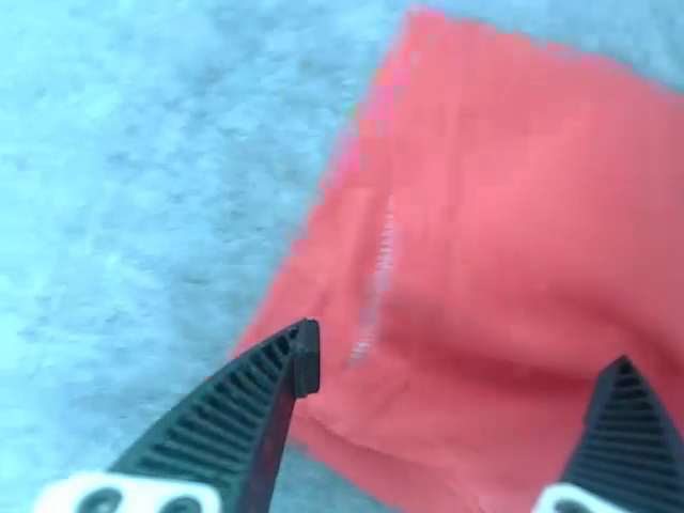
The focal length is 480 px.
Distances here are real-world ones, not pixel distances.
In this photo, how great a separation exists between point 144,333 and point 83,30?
0.330 feet

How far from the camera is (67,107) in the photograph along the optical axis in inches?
6.25

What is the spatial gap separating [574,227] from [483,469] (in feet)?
0.257

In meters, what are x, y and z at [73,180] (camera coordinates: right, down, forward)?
(-0.094, -0.026, 0.162)

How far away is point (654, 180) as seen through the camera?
0.137m

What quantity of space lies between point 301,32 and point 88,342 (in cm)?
12.6

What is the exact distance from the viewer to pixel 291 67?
0.149 m

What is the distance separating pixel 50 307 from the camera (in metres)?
0.169

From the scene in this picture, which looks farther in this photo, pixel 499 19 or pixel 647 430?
pixel 499 19

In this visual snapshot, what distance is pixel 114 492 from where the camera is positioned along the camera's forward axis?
0.238 ft

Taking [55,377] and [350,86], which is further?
[55,377]

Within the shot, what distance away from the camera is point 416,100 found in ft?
0.481

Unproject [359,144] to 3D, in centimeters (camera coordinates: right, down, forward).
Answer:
(0.2, -3.5, 15.0)

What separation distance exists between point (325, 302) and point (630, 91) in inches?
4.29

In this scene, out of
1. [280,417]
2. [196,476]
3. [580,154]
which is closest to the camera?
[196,476]

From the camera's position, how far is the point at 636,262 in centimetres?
13.7

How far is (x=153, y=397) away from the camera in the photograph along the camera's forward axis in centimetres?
16.7

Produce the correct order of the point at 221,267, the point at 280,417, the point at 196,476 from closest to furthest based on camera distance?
1. the point at 196,476
2. the point at 280,417
3. the point at 221,267

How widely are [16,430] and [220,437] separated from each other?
13.5 centimetres

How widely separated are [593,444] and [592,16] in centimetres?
11.8

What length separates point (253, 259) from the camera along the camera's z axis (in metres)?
0.159

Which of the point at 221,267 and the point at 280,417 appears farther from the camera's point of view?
the point at 221,267

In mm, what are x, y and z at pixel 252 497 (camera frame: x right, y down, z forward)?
(-17, 42, 84)
